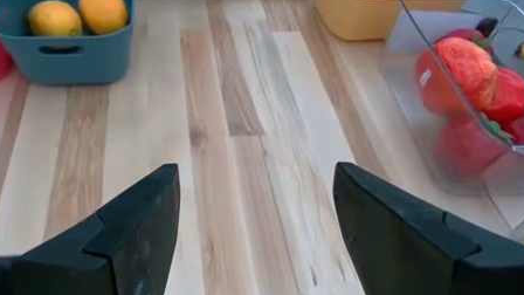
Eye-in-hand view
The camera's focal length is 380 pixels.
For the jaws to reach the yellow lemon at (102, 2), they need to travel 6 inches left, 1 inch up and 15 inches forward.
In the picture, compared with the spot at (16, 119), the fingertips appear lower.
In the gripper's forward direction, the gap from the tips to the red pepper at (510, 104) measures 11 inches.
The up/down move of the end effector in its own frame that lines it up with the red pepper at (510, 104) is 3 inches down.
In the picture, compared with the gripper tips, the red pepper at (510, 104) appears higher.
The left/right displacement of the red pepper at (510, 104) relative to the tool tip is 12 inches right.
